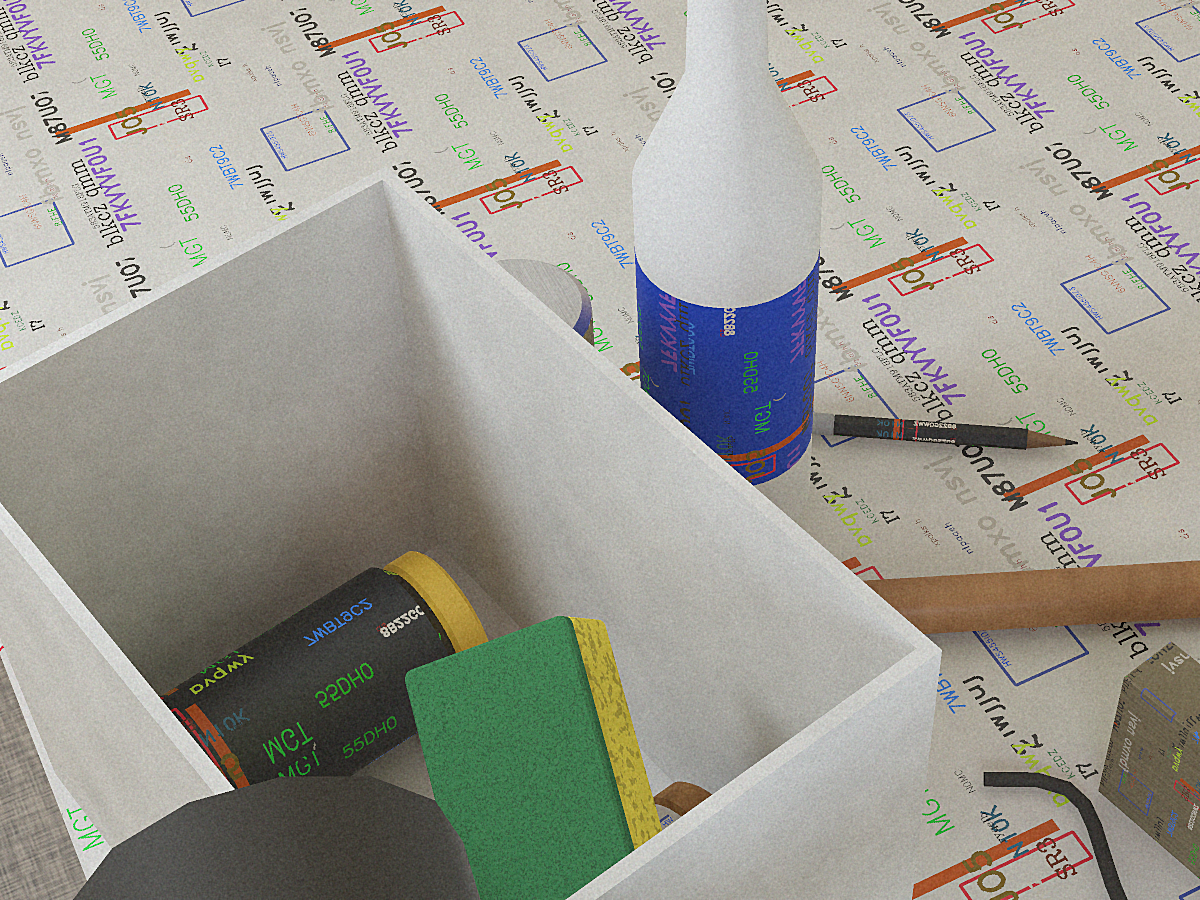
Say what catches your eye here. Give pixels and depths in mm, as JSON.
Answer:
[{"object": "pencil", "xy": [933, 432], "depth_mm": 1018}]

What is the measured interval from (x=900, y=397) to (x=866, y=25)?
11.33 inches

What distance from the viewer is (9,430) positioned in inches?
30.86

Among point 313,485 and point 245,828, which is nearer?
point 245,828

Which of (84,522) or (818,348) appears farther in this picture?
(818,348)

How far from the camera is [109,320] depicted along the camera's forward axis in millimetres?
786

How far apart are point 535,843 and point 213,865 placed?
37.6 centimetres

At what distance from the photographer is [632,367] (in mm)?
1066

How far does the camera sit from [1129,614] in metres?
0.935

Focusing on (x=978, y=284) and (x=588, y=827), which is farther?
(x=978, y=284)

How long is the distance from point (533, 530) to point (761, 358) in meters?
0.117

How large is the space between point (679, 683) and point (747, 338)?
146mm

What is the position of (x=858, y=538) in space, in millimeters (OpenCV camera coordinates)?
(116, 40, 988)

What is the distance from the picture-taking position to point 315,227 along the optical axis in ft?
2.701

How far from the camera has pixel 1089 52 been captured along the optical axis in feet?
3.977

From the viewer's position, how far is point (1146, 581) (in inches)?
36.74

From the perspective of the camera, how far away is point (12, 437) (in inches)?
30.97

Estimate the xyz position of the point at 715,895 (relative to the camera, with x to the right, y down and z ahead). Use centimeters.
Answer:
(3.5, 13.6, 67.2)
